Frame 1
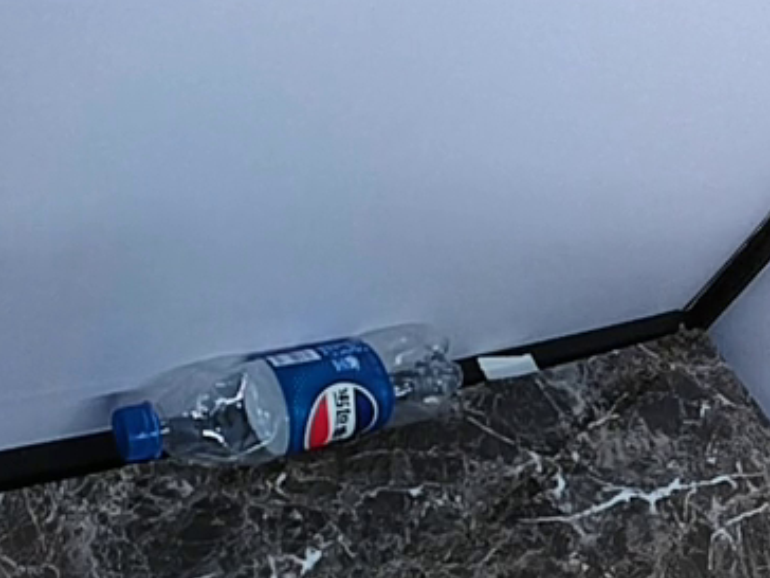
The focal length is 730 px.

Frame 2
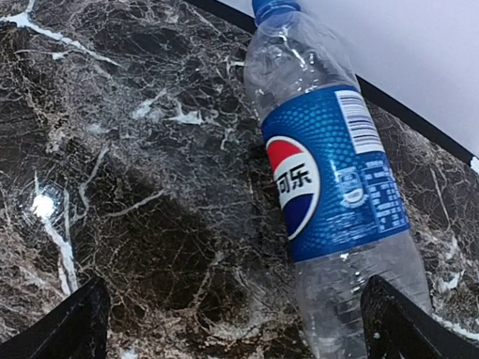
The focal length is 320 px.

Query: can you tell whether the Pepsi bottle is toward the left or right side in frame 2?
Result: Right
